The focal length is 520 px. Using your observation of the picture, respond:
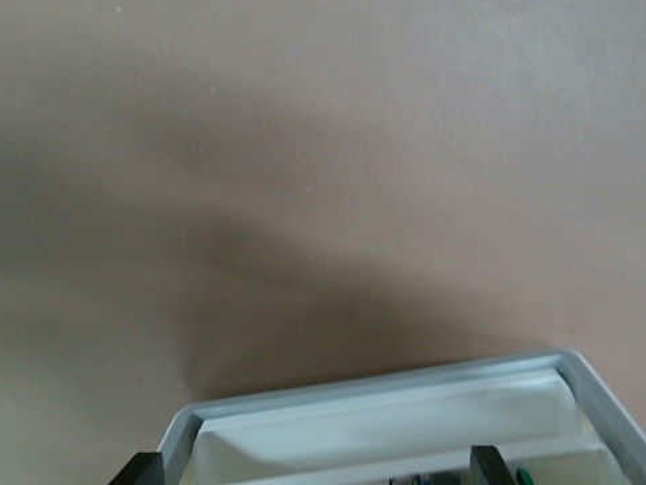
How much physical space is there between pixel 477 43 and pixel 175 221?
8.20 inches

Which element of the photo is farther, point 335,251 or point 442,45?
point 335,251

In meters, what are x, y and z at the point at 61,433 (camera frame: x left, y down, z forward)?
(0.200, 0.146, 0.401)

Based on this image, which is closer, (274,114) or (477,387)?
(274,114)

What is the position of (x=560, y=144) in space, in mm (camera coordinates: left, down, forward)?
(-140, -58, 301)

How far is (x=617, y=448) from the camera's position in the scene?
0.859ft

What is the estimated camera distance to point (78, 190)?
1.091 ft

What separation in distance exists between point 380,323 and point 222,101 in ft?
0.564

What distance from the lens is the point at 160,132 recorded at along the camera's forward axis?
1.038ft

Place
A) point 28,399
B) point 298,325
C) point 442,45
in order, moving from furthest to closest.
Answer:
point 28,399 > point 298,325 > point 442,45

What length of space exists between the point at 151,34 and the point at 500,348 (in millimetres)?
292

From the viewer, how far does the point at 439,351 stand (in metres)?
0.354

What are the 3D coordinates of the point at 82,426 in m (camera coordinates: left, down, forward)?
(0.182, 0.140, 0.397)

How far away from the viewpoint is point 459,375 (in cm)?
34.6

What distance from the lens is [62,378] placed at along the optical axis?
38.3cm

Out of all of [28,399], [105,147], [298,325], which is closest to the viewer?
[105,147]

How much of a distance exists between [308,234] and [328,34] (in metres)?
0.117

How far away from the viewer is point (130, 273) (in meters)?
0.350

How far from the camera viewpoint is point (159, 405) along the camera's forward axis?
1.264ft

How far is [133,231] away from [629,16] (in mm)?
315

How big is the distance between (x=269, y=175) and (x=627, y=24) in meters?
0.217

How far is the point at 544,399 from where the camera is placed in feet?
1.084

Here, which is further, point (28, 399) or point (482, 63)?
point (28, 399)
